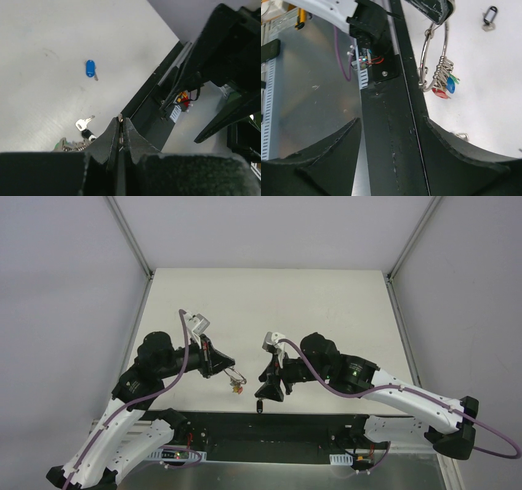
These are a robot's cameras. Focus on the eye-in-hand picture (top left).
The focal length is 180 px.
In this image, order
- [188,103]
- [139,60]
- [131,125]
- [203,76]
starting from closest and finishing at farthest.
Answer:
[131,125] → [203,76] → [139,60] → [188,103]

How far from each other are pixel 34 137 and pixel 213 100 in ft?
2.210

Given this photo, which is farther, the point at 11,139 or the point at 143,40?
the point at 143,40

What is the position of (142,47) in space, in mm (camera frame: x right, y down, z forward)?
(41, -173, 610)

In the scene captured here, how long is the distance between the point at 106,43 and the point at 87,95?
7.03 inches

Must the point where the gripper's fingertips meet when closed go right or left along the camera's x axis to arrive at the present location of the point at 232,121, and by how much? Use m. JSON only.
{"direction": "right", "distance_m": 0.114}

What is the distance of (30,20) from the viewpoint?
16.50 inches

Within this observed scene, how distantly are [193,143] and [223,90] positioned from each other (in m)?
0.343

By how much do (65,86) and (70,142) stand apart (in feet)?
0.435

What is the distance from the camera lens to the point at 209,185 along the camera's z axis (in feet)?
0.100

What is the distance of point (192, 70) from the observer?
19.3cm

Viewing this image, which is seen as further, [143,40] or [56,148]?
[143,40]

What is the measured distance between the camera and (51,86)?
0.400 m

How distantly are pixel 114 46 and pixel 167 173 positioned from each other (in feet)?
1.778

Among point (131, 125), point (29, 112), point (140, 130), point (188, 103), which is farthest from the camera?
point (188, 103)

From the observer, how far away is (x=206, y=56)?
0.183 meters

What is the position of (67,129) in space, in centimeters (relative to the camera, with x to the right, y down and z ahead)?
(-14.0, 7.0, 39.0)

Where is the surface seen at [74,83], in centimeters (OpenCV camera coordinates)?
(-13.8, -3.7, 43.3)

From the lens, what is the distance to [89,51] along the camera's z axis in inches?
19.17

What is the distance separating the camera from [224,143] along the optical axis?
0.697 m

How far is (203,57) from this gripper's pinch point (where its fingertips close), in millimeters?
108

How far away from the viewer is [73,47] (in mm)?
462

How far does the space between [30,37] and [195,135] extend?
0.577 meters

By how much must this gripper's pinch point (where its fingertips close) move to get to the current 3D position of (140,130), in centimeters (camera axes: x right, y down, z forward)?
(3.4, 7.2, 35.0)

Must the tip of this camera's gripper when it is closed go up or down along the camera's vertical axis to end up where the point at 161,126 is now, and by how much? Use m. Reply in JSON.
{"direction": "down", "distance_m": 0.068}

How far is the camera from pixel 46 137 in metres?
0.361

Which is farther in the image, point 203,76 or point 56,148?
point 56,148
